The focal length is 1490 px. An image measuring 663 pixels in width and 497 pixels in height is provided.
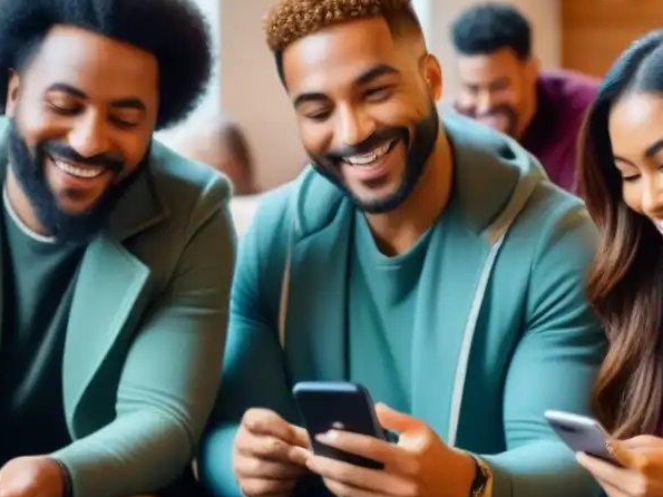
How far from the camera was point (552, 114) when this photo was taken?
12.9 ft

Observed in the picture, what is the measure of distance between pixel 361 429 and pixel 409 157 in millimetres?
435

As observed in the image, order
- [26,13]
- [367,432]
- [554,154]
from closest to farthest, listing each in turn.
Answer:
1. [367,432]
2. [26,13]
3. [554,154]

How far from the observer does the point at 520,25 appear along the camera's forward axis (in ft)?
13.2

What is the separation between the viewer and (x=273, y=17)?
200 cm

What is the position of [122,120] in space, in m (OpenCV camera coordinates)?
(-0.28, -0.17, 2.01)

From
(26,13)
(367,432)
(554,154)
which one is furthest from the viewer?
(554,154)

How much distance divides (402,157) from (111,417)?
531 mm

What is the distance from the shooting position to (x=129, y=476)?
1.89 m

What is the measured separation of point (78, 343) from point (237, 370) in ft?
0.75

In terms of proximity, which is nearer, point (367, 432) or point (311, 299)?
point (367, 432)

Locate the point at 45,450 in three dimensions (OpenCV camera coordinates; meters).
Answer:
(-0.39, 0.28, 2.09)

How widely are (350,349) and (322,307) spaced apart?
0.07 meters

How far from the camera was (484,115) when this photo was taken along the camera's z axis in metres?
3.90

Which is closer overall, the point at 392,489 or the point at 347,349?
the point at 392,489

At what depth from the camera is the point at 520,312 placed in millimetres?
1945

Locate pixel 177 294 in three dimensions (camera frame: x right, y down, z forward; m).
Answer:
(-0.21, 0.06, 2.02)

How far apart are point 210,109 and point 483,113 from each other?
1404mm

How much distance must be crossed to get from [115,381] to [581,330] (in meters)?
0.63

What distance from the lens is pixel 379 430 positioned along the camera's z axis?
1.68 metres

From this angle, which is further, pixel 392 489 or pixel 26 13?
pixel 26 13

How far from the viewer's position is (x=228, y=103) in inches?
200

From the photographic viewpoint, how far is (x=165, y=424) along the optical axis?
1.93m
